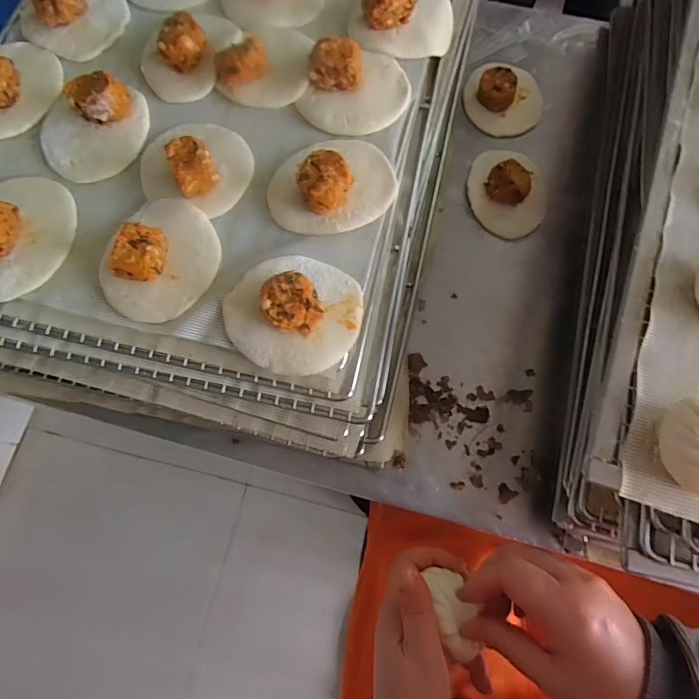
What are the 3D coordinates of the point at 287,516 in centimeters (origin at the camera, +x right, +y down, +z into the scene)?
(-15.9, 42.5, 116.7)

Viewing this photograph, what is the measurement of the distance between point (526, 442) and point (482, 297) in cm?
14.5

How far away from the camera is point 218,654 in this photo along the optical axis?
107.0 cm

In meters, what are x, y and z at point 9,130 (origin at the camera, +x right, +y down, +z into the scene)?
(-0.289, -0.186, 0.385)

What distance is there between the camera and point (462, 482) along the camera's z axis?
401mm

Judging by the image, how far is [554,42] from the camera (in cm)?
53.5

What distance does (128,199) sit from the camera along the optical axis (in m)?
0.377

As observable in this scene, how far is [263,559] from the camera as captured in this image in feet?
3.744

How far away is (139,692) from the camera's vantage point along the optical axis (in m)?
1.055

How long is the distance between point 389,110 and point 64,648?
1396 millimetres

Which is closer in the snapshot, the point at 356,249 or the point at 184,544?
the point at 356,249

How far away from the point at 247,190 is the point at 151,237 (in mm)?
88

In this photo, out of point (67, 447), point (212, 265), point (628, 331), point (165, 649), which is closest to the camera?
point (628, 331)

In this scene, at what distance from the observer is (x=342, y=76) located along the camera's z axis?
0.374 m

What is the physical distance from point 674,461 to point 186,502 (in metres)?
1.142

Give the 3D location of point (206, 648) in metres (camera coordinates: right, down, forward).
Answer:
(-0.335, 0.695, 1.067)

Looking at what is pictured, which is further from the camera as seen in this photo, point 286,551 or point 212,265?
point 286,551

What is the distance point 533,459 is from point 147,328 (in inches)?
13.43

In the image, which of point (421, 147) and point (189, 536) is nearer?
point (421, 147)

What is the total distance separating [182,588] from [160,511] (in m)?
0.194

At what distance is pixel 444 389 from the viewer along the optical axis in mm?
427

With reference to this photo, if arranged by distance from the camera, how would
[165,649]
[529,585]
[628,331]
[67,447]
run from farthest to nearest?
[67,447]
[165,649]
[628,331]
[529,585]

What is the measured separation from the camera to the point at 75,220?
365 millimetres
